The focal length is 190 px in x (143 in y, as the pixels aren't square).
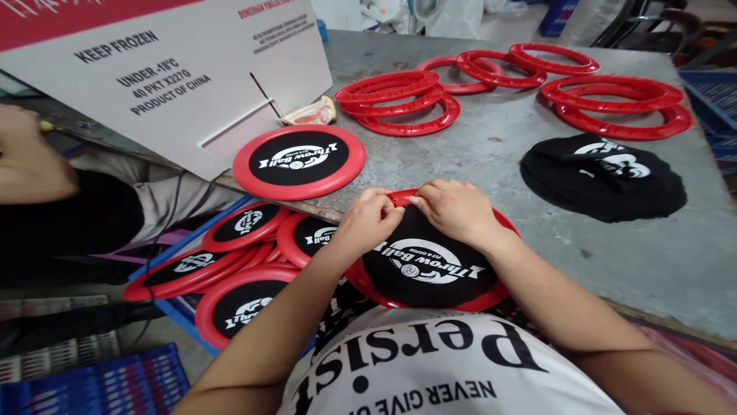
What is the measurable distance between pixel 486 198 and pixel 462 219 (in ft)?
0.21

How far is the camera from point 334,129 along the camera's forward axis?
1.532 feet

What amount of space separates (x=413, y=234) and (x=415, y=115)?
468mm

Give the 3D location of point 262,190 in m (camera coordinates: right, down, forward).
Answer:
(-0.219, -0.046, 0.422)

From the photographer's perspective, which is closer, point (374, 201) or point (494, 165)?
point (374, 201)

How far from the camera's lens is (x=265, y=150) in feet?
1.56

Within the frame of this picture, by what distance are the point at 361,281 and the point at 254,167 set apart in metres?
0.40

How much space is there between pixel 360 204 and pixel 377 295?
0.779ft

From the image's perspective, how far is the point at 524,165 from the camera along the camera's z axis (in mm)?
394

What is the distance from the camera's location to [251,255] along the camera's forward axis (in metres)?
0.67

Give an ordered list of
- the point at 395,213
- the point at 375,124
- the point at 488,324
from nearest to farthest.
1. the point at 488,324
2. the point at 395,213
3. the point at 375,124

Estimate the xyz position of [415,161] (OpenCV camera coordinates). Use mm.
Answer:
(112, -142, 441)

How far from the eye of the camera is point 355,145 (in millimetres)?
456

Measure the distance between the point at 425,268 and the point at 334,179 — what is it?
0.29 m

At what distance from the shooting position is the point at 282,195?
0.41 m

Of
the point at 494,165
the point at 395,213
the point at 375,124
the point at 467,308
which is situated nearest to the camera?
the point at 395,213

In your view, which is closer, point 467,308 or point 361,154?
point 467,308

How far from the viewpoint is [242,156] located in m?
0.47

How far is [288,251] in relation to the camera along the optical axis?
0.51 metres

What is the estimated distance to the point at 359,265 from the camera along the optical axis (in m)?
0.35

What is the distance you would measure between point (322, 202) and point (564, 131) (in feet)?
2.09

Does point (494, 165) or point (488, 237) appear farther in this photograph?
point (494, 165)

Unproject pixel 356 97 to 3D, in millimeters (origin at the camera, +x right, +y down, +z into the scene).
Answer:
(-28, -370, 498)
